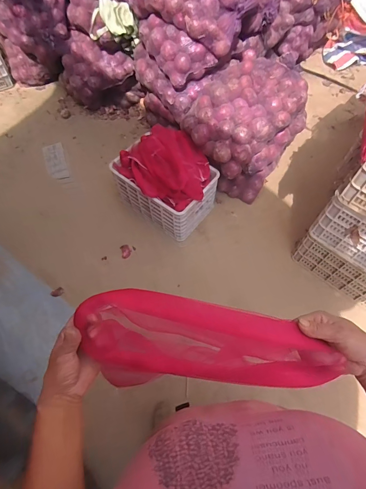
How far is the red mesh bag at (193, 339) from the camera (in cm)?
42.8
